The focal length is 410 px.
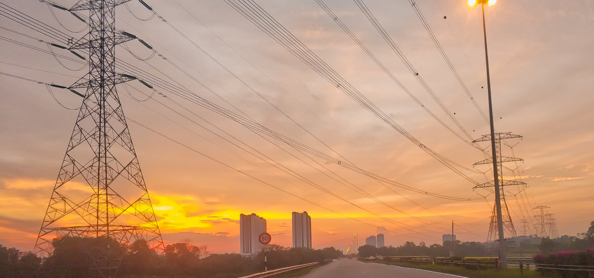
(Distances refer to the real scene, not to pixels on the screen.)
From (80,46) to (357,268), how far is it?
145ft

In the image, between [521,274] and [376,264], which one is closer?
[521,274]

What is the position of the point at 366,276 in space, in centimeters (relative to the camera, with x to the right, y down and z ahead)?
(605, 1193, 3522)

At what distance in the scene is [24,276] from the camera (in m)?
24.3

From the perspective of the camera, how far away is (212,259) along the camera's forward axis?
178ft

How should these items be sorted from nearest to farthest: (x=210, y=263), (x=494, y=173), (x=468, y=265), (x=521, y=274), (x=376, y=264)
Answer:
1. (x=521, y=274)
2. (x=494, y=173)
3. (x=468, y=265)
4. (x=210, y=263)
5. (x=376, y=264)

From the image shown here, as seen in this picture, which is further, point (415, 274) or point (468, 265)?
point (468, 265)

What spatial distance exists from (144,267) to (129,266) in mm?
1270

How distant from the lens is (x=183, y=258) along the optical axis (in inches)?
1797

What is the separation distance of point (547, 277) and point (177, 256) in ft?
115

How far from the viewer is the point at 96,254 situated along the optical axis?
30859mm

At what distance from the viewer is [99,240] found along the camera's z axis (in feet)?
105

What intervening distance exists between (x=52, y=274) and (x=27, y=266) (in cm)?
162

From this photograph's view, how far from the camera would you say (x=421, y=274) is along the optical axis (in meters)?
37.3

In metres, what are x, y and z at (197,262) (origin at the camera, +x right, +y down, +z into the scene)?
(-11.78, 14.63, 48.06)

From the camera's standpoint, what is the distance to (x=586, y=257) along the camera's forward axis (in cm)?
2761

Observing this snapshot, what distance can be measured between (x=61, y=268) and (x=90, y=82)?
52.4 feet

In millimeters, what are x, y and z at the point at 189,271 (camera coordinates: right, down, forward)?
(-11861, 14615, 44656)

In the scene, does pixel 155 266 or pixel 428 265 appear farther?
pixel 428 265

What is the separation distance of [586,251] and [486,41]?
65.8 feet

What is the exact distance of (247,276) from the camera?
1097 inches

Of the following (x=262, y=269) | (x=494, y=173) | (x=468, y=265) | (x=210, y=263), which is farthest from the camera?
(x=262, y=269)

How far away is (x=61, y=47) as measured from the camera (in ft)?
107
